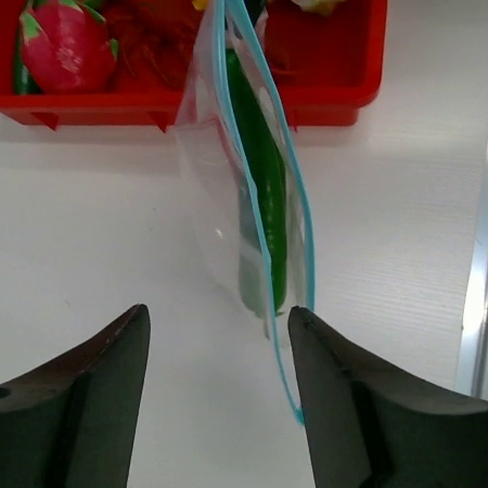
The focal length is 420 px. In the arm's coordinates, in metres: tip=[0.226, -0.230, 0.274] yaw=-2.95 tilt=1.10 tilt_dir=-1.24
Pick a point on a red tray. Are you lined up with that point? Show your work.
Red tray: at (336, 51)
Spot straight below the gripper: (296, 344)
Error right in the image ≈ 0.050 m
Error up in the image ≈ 0.298 m
Image right, in the arm's axes = (cos(yaw), sin(yaw)) = (cos(-2.95), sin(-2.95)) = (-0.982, -0.190)
Image up, in the arm's axes = (-sin(yaw), cos(yaw)) = (0.190, -0.982)
Move = error right * image right + error up * image up = 0.050 * (-0.982, -0.190) + 0.298 * (0.190, -0.982) = (0.008, -0.302) m
Goal = tip + move = (0.226, -0.230) + (0.008, -0.302) = (0.234, -0.532) m
Distance to move = sqrt(0.008^2 + (-0.302)^2) = 0.302 m
Lined up (within 0.02 m)? 0.302 >= 0.02, so no
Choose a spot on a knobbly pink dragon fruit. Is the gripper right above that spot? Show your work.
Knobbly pink dragon fruit: at (68, 51)
Spot straight below the gripper: (296, 344)
Error right in the image ≈ -0.212 m
Error up in the image ≈ 0.286 m
Image right, in the arm's axes = (cos(yaw), sin(yaw)) = (cos(-2.95), sin(-2.95)) = (-0.982, -0.190)
Image up, in the arm's axes = (-sin(yaw), cos(yaw)) = (0.190, -0.982)
Move = error right * image right + error up * image up = -0.212 * (-0.982, -0.190) + 0.286 * (0.190, -0.982) = (0.263, -0.241) m
Goal = tip + move = (0.226, -0.230) + (0.263, -0.241) = (0.489, -0.471) m
Distance to move = sqrt(0.263^2 + (-0.241)^2) = 0.357 m
Lined up (within 0.02 m)? 0.357 >= 0.02, so no
